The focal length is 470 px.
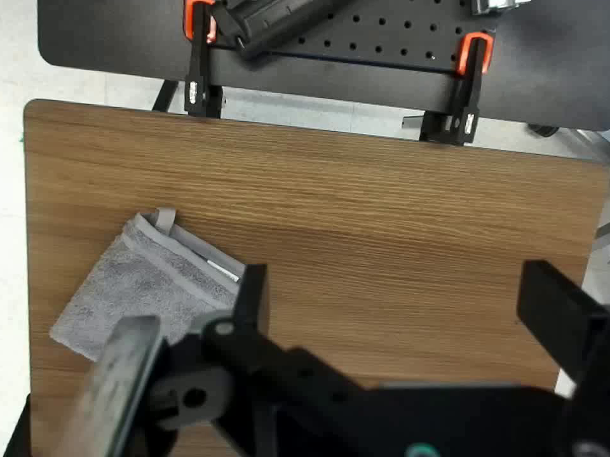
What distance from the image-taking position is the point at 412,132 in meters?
1.130

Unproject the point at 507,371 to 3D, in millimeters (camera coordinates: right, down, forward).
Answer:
(244, 173, 554)

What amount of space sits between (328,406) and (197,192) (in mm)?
438

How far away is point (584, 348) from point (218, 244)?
423mm

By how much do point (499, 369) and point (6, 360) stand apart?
4.235ft

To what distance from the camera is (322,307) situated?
530mm

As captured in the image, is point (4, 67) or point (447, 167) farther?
point (4, 67)

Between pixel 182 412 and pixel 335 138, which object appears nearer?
pixel 182 412

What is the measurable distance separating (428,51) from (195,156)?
0.261 m

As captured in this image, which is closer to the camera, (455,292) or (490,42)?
(490,42)

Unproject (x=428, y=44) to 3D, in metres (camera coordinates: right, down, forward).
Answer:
(0.124, -0.184, 0.464)

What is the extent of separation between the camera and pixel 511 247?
20.42 inches

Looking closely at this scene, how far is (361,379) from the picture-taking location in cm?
55.2

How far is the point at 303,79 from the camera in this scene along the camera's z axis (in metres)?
0.476

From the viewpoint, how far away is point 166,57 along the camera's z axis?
47.1 centimetres

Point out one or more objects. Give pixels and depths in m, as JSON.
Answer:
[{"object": "towel", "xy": [146, 285], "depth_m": 0.499}, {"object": "desk", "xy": [369, 179], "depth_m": 0.497}]

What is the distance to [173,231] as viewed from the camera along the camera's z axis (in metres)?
0.497

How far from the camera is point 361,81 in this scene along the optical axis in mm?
477
